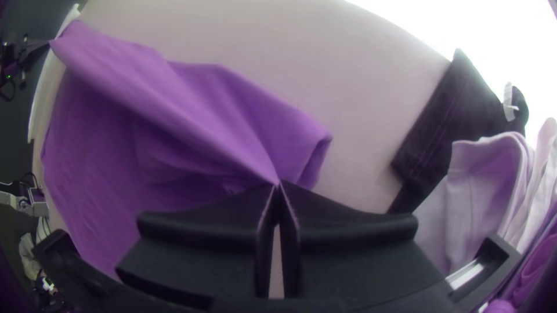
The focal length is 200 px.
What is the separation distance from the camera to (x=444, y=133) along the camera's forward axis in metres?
0.13

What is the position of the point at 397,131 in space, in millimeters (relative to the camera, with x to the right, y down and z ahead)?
(102, -1, 151)

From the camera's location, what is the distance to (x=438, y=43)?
0.15 m

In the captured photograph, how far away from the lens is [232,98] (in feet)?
0.45

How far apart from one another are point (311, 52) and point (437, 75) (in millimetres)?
134

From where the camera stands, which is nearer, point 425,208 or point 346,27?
point 425,208

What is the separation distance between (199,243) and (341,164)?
0.14m

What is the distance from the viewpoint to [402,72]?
15.6 cm

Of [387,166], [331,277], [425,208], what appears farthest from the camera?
[387,166]

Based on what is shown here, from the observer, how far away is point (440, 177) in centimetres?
12.5

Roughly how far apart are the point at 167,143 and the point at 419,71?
23.4 cm

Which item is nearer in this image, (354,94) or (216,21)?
(354,94)

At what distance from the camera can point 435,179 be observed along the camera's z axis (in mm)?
126

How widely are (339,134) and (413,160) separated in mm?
70

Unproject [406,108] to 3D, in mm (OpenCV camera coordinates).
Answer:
(114, -22, 152)

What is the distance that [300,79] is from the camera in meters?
0.17

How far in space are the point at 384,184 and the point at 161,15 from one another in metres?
0.33

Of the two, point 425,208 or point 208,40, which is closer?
point 425,208

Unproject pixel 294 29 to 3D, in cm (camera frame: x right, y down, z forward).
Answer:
(1.5, -10.0, 17.3)

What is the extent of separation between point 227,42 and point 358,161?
0.543ft

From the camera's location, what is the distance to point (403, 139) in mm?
148

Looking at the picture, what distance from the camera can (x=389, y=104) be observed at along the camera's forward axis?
15.5cm

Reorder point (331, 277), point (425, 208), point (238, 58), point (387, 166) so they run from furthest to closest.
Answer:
point (238, 58) → point (387, 166) → point (425, 208) → point (331, 277)
